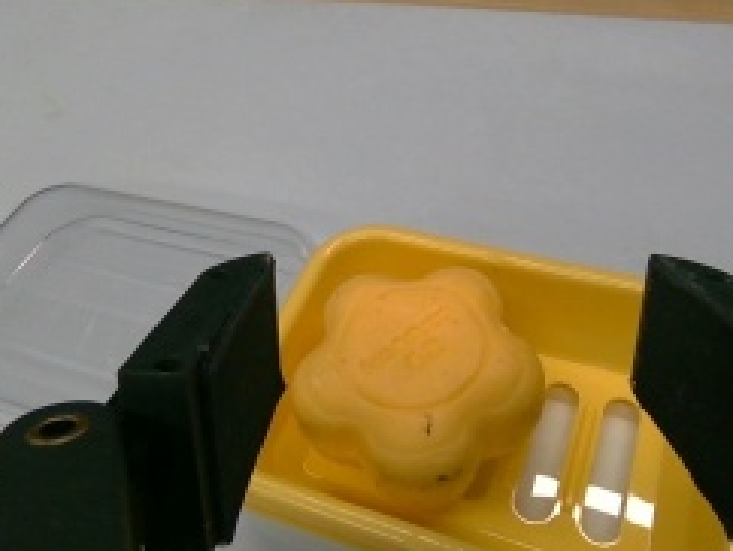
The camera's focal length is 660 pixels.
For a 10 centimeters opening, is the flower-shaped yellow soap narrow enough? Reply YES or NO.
YES
